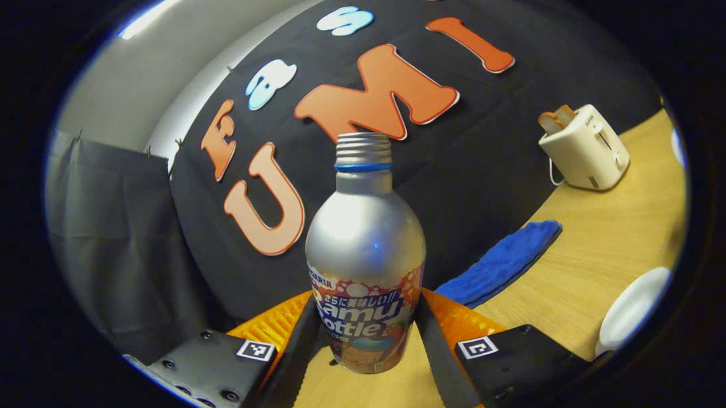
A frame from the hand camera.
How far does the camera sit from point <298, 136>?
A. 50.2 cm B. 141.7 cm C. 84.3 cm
A
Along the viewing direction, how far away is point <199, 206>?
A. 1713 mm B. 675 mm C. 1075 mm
B
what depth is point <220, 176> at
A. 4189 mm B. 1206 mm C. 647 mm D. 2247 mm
C
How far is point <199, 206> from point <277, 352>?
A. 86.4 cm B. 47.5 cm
A
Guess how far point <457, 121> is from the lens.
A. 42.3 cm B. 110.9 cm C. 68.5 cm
A
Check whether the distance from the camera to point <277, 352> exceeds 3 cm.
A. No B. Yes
B
